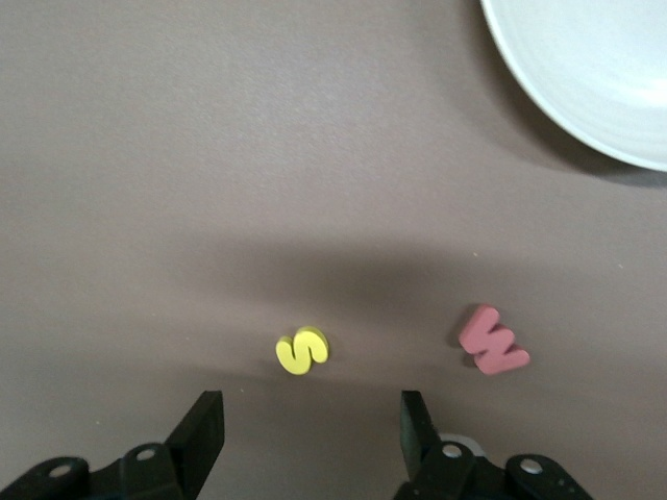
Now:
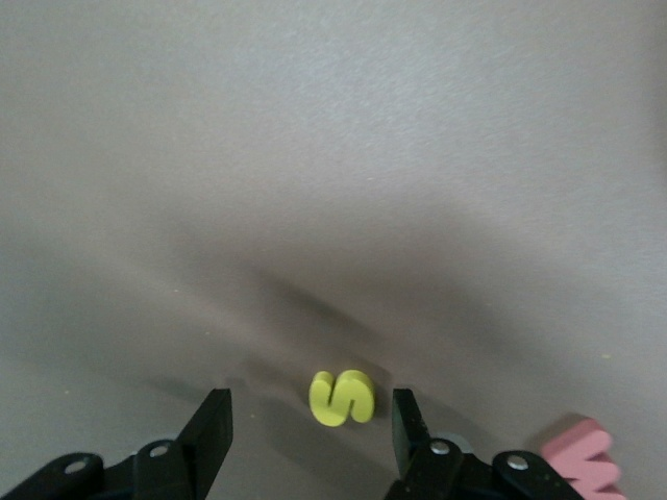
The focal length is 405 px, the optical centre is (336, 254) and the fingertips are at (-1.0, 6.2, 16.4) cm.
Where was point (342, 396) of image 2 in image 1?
[300, 346]
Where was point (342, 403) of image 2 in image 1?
[303, 354]
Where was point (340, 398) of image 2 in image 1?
[300, 349]
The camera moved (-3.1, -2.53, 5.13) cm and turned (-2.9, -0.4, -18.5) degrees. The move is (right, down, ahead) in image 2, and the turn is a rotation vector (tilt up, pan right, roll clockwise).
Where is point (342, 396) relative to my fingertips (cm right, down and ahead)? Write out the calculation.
Match in image 1: (300, 346)
Lens distortion: small
Corrected for the turn = (300, 346) rotated by (2.9, 0.4, 18.5) degrees = (279, 309)
Disparity in y = 309 - 396 = -87 px
Pixels from centre = 309 - 254 = 55 px
Depth = (focal length * move down - pixels from centre * move ahead) / disparity = (405 * (-2.53) - 55 * 5.13) / (-87) = (-1024.65 - 282.15) / (-87) = -1306.8 / (-87) = 15.0 cm
Right of the camera = (x - centre x) * depth / focal length = (342 - 336) * 15.0 / 405 = 0.2 cm
Down from the camera = (y - centre y) * depth / focal length = (396 - 254) * 15.0 / 405 = 5.3 cm
From the fingertips = (right, down, depth) - fingertips = (0.2, 5.3, 15.0) - (-1.0, 6.2, 16.4) = (1.2, -0.9, -1.4) cm
Between the fingers? maybe
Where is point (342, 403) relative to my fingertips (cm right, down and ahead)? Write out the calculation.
Match in image 1: (303, 354)
Lens distortion: small
Corrected for the turn = (303, 354) rotated by (2.9, 0.4, 18.5) degrees = (280, 318)
Disparity in y = 318 - 403 = -85 px
Pixels from centre = 318 - 254 = 64 px
Depth = (focal length * move down - pixels from centre * move ahead) / disparity = (405 * (-2.53) - 64 * 5.13) / (-85) = (-1024.65 - 328.32) / (-85) = -1352.97 / (-85) = 15.9 cm
Right of the camera = (x - centre x) * depth / focal length = (342 - 336) * 15.9 / 405 = 0.2 cm
Down from the camera = (y - centre y) * depth / focal length = (403 - 254) * 15.9 / 405 = 5.8 cm
From the fingertips = (right, down, depth) - fingertips = (0.2, 5.8, 15.9) - (-1.0, 6.2, 16.4) = (1.2, -0.4, -0.5) cm
Between the fingers? yes
